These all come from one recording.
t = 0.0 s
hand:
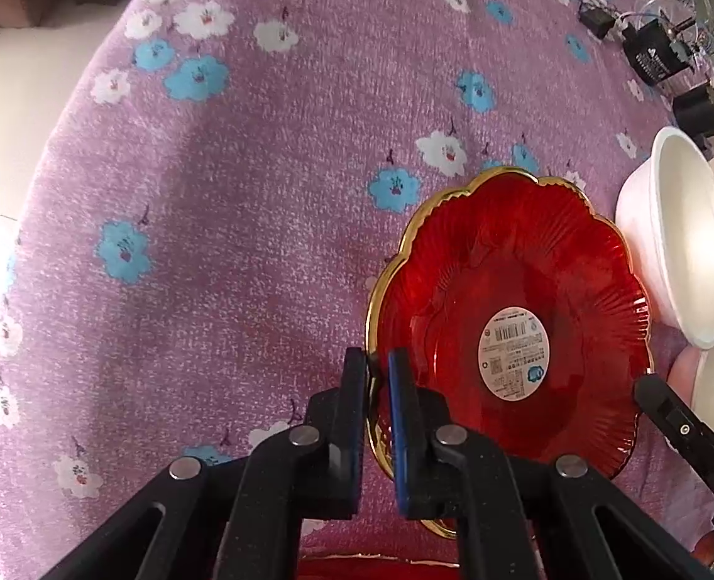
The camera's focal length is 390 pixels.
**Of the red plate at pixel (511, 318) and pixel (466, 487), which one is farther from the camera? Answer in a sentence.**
Measured from the camera, the farther of pixel (466, 487) and the red plate at pixel (511, 318) is the red plate at pixel (511, 318).

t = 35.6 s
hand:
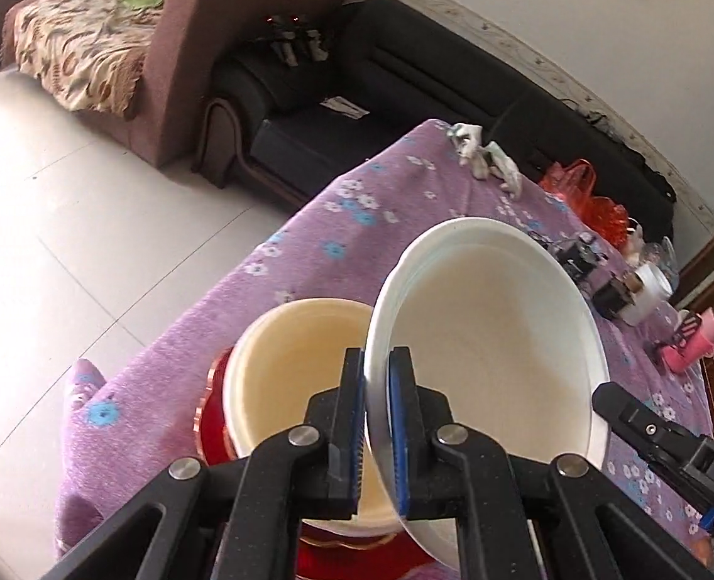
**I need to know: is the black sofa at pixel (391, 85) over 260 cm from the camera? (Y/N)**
N.

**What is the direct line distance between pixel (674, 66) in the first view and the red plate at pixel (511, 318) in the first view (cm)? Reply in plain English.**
Straight-line distance, pixel (674, 66) in the first view to the red plate at pixel (511, 318) in the first view: 32.9 cm.

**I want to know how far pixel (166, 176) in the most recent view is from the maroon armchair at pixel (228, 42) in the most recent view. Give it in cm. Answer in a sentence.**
The estimated distance from the maroon armchair at pixel (228, 42) in the most recent view to pixel (166, 176) in the most recent view is 59.8 cm.

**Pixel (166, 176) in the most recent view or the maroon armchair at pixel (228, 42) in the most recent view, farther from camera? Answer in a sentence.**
Out of pixel (166, 176) in the most recent view and the maroon armchair at pixel (228, 42) in the most recent view, the one further from the camera is pixel (166, 176) in the most recent view.

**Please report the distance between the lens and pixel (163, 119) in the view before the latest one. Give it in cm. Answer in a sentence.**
The camera sees pixel (163, 119) in the view before the latest one at a depth of 12.8 cm.

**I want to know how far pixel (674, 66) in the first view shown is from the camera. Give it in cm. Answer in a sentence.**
The distance between the lens and pixel (674, 66) in the first view shown is 22.8 cm.

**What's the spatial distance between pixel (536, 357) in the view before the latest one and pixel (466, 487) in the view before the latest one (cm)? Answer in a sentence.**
Between pixel (536, 357) in the view before the latest one and pixel (466, 487) in the view before the latest one, the distance is 12.3 cm.

